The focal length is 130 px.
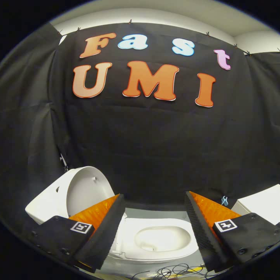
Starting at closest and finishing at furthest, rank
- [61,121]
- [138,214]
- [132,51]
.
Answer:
[132,51] < [61,121] < [138,214]

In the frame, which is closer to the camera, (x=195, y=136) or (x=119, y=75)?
(x=119, y=75)

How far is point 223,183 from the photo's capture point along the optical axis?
3.454ft

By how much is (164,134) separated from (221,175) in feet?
2.56

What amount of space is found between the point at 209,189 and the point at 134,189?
754mm

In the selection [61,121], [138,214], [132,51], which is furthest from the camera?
[138,214]

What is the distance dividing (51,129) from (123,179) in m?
0.79

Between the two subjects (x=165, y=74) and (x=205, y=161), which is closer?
(x=165, y=74)

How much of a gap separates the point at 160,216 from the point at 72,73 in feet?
5.62

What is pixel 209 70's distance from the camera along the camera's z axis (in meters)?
0.85

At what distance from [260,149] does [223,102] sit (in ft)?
2.35

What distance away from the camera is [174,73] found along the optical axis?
84.9cm

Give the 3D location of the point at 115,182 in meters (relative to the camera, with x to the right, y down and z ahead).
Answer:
(-0.234, 0.437, 1.092)

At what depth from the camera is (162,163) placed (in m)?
1.01

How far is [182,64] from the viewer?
832 millimetres

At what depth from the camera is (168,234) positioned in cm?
52.3

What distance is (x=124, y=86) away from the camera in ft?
2.82

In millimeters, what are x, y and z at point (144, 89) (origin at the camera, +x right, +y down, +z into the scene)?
(24, -424, 868)

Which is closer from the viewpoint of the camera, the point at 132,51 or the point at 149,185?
the point at 132,51

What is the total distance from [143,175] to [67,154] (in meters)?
0.74

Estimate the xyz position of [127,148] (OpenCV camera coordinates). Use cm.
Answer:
(-9.9, 7.0, 98.8)

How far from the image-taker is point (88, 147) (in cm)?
101.8

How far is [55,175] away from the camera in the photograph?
867mm
